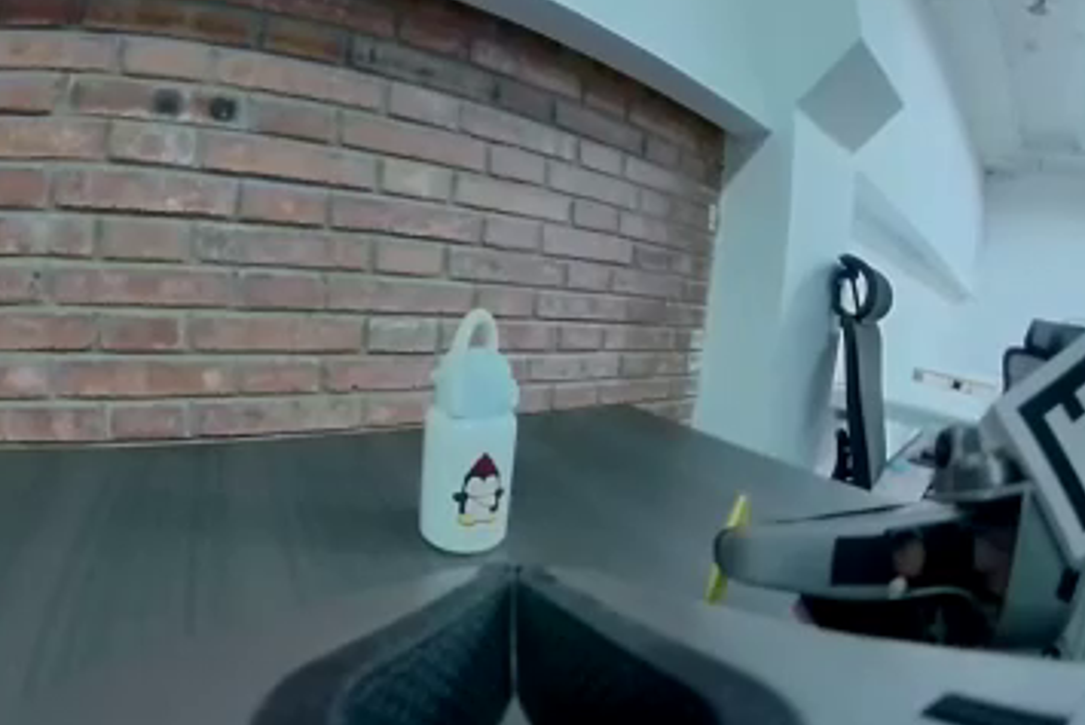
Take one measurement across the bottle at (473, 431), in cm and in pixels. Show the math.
True size ~ 7.7 cm
Edge pixels: (427, 429), (515, 434)
Size in the image = sqrt((515 - 427)**2 + (434 - 429)**2) = 88 px
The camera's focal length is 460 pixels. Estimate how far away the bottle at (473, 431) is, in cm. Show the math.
Depth = focal length * true size / size in the image = 460 * 7.7 / 88 = 40.2 cm
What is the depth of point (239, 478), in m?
0.473
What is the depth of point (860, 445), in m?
0.880
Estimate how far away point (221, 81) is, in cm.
48.9
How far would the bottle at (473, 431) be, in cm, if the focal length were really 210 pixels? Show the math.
Depth = focal length * true size / size in the image = 210 * 7.7 / 88 = 18.4 cm
